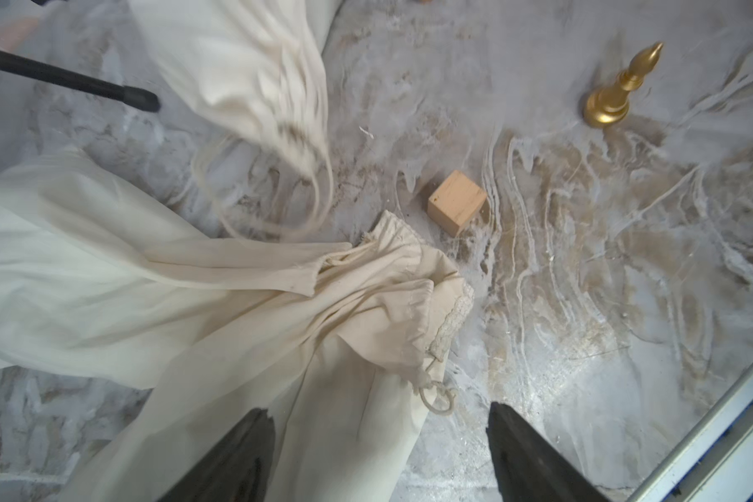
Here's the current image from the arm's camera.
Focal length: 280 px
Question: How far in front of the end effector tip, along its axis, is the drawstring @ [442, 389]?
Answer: 7.9 cm

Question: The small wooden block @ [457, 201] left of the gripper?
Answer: no

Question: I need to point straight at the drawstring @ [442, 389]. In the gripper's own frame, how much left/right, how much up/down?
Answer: right 4.4 cm, down 8.1 cm

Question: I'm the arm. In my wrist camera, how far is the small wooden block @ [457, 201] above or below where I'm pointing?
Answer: up 3.3 cm

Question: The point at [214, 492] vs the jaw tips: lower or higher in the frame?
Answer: lower

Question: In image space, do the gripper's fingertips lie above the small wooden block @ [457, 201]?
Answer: no

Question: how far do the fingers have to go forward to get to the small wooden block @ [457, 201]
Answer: 13.3 cm

